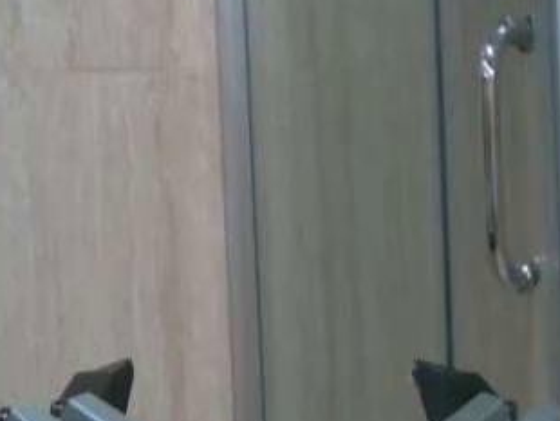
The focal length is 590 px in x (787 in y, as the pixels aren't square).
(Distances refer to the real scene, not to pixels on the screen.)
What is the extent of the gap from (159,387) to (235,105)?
316 millimetres

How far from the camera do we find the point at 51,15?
2.385ft

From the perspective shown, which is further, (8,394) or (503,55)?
(8,394)

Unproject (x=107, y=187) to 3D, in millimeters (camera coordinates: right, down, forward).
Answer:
(-232, -25, 769)

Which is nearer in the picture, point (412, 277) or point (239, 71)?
point (412, 277)

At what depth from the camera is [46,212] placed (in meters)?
0.732

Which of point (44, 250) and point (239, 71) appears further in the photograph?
point (239, 71)

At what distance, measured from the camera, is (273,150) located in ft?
2.624

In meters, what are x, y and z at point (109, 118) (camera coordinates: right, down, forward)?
(-0.230, -0.094, 0.767)

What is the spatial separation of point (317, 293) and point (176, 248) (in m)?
0.223

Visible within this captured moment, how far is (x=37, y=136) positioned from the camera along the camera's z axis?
2.374ft

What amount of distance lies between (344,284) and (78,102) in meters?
0.385

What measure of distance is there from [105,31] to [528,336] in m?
0.573

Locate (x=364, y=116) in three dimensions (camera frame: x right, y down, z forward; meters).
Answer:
(0.086, -0.074, 0.612)

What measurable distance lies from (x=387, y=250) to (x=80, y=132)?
41.5cm

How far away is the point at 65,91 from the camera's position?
739 mm

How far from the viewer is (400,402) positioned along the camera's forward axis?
0.593 meters

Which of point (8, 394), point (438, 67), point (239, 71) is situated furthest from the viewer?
point (239, 71)

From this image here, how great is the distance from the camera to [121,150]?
777mm

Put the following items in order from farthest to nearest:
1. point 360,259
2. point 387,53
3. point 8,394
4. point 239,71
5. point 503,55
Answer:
point 239,71, point 8,394, point 360,259, point 387,53, point 503,55

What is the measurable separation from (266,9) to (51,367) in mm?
457

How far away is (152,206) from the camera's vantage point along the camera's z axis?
0.800 m

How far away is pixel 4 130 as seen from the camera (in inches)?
27.76
